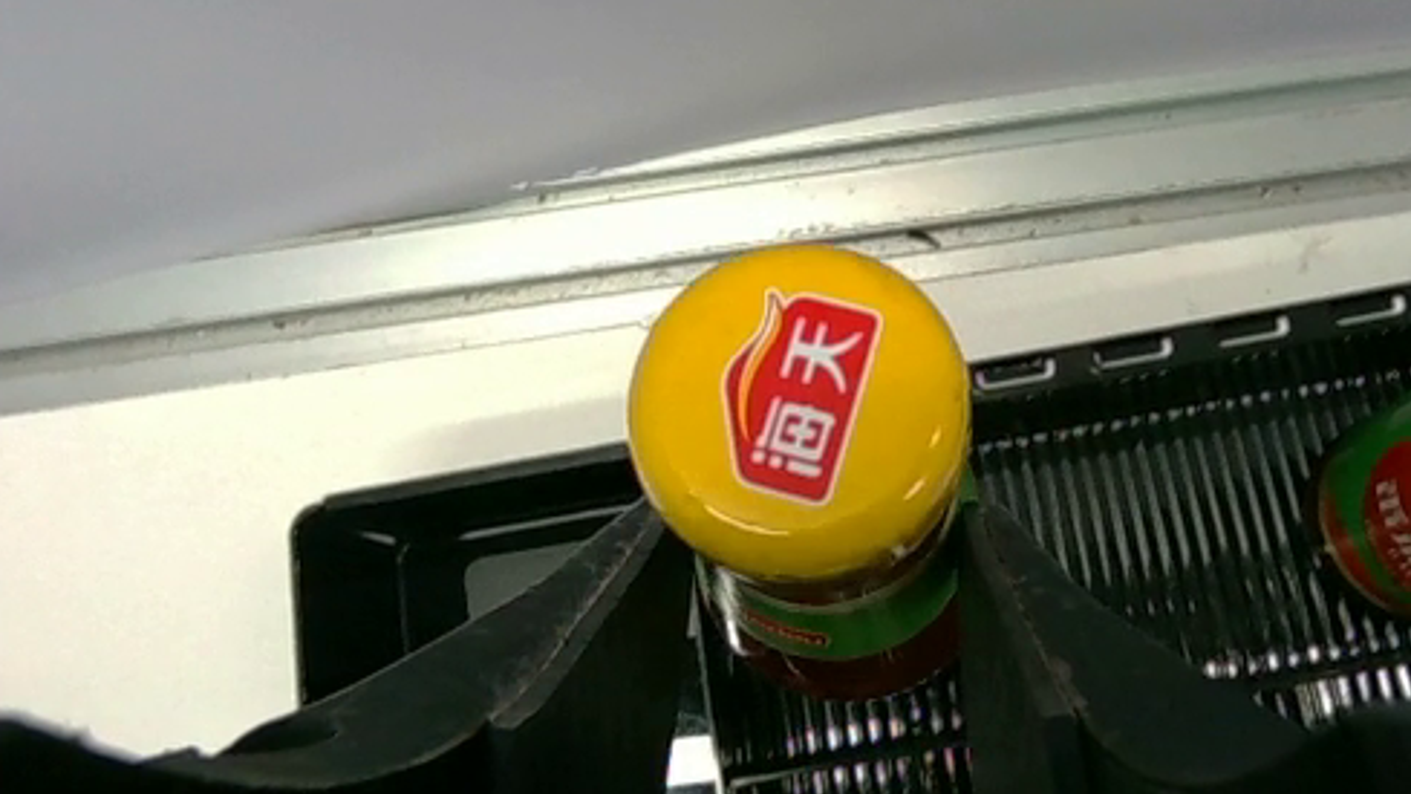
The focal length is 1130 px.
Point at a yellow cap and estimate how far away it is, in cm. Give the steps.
Position in the image: (800, 391)
Endpoints: (630, 412), (968, 412)
Span in the image = 968 − 630 = 338 px
Real span ≈ 3.2 cm
Distance from the camera = focal length × real span / span in the image = 1130 × 3.2 / 338 = 10.7 cm
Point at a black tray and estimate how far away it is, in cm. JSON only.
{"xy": [1152, 457], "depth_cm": 29.0}
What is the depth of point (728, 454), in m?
0.104
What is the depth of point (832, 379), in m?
0.106
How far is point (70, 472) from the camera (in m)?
0.314
